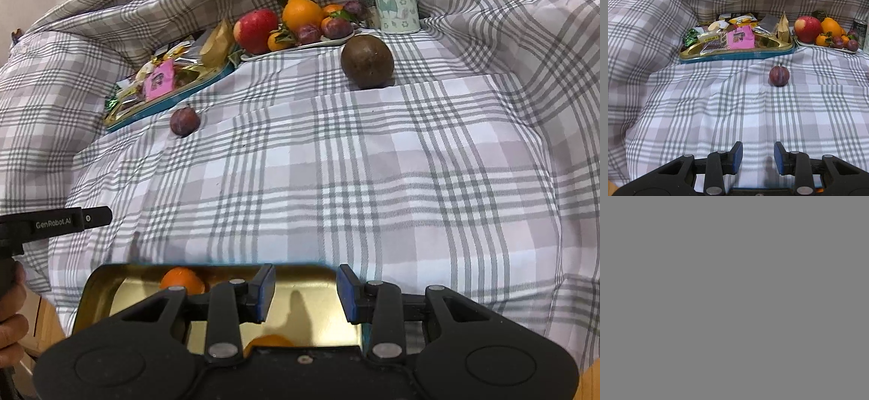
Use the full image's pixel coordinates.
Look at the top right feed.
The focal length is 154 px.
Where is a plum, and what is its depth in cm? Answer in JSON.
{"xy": [779, 76], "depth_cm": 28.0}
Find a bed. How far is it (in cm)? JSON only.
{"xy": [779, 119], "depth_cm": 25.2}
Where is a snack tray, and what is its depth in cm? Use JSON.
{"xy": [738, 54], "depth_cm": 34.2}
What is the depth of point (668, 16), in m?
0.324
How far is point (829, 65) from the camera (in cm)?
33.1
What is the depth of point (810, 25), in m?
0.345
